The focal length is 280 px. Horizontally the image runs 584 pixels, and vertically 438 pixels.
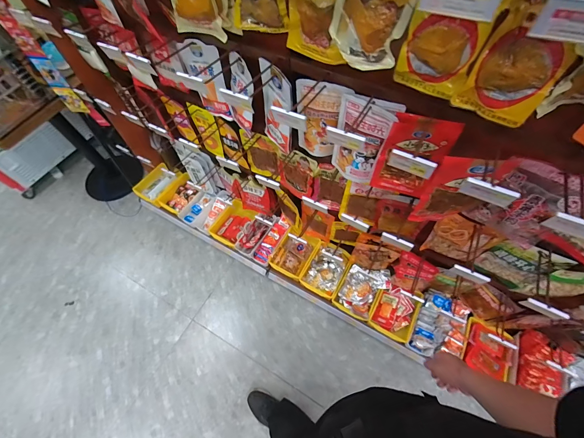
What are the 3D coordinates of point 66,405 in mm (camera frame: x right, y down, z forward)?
(-1071, 889, 1326)

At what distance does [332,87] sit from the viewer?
713 mm

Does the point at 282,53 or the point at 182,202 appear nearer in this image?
the point at 282,53

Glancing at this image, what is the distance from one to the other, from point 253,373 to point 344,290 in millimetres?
611

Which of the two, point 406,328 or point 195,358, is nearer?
point 406,328

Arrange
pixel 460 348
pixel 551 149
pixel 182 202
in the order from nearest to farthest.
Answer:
1. pixel 551 149
2. pixel 460 348
3. pixel 182 202

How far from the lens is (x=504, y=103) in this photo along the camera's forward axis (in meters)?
0.525

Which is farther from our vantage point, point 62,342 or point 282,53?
point 62,342

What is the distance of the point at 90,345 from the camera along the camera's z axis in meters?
1.449

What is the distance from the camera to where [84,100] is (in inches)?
45.48

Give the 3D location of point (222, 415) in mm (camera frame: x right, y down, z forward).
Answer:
(-320, 902, 1276)

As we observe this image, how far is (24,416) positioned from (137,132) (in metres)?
1.472

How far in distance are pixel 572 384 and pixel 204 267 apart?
1.769 meters

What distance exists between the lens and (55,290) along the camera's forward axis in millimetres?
1621

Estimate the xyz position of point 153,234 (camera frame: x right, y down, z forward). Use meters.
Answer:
(-0.885, 0.098, 1.786)

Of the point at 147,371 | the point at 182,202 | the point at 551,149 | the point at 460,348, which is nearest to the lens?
the point at 551,149

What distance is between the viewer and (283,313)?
148.9cm

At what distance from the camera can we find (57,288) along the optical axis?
163.0 cm

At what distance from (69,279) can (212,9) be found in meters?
1.745

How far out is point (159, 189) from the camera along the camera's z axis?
5.448ft

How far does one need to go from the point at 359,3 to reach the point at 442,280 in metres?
1.042

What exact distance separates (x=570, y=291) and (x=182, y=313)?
1.600 m

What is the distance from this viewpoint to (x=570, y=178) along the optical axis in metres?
0.565
